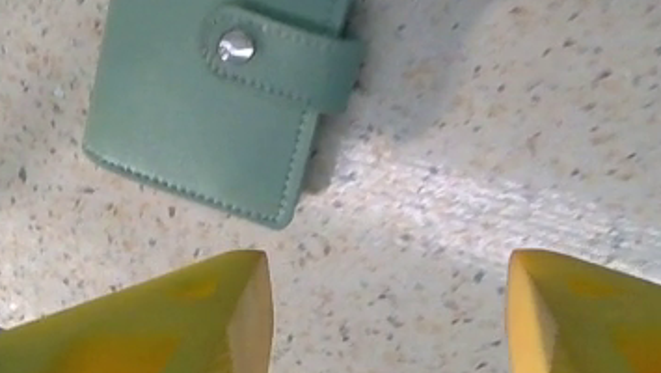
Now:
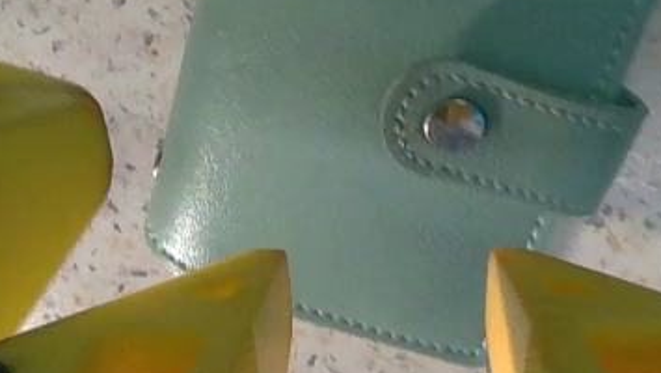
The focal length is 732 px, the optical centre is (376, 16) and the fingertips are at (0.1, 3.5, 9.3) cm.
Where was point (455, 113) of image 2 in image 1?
[235, 39]
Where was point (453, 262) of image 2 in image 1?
[251, 146]
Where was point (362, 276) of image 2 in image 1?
[199, 159]
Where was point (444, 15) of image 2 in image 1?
out of view
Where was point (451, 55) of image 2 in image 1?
[234, 5]
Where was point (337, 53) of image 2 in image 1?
[175, 8]
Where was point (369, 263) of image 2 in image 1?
[203, 150]
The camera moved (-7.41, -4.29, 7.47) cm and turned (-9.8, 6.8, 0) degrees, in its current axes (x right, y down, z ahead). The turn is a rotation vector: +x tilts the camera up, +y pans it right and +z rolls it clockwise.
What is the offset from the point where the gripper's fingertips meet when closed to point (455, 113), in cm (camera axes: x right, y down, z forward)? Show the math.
Match in image 1: (235, 39)
Lens distortion: small
With the camera's turn undone = (235, 39) rotated by (9.8, -6.8, 0) degrees = (140, -88)
Disparity in x = 140 - 455 = -315 px
Pixels from centre = 140 - 376 = -236 px
Depth = (focal length * move right - pixels from centre * move ahead) / disparity = (732 * (-7.41) - (-236) * 7.47) / (-315) = (-5424.12 - (-1762.92)) / (-315) = -3661.2 / (-315) = 11.6 cm
Right of the camera = (x - centre x) * depth / focal length = (455 - 376) * 11.6 / 732 = 1.3 cm
Down from the camera = (y - centre y) * depth / focal length = (113 - 16) * 11.6 / 732 = 1.5 cm
From the fingertips = (right, down, depth) - fingertips = (1.3, 1.5, 11.6) - (0.1, 3.5, 9.3) = (1.2, -2.0, 2.3) cm
If I closed now, would that point be between the fingertips? no
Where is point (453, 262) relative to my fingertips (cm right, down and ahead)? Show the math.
Match in image 1: (251, 146)
Lens distortion: small
With the camera's turn undone = (251, 146) rotated by (9.8, -6.8, 0) degrees = (162, 21)
Disparity in x = 162 - 453 = -291 px
Pixels from centre = 162 - 376 = -214 px
Depth = (focal length * move right - pixels from centre * move ahead) / disparity = (732 * (-7.41) - (-214) * 7.47) / (-291) = (-5424.12 - (-1598.58)) / (-291) = -3825.54 / (-291) = 13.1 cm
Right of the camera = (x - centre x) * depth / focal length = (453 - 376) * 13.1 / 732 = 1.4 cm
Down from the camera = (y - centre y) * depth / focal length = (262 - 16) * 13.1 / 732 = 4.4 cm
From the fingertips = (right, down, depth) - fingertips = (1.4, 4.4, 13.1) - (0.1, 3.5, 9.3) = (1.3, 0.9, 3.8) cm
If I closed now, would that point be between the fingertips? no
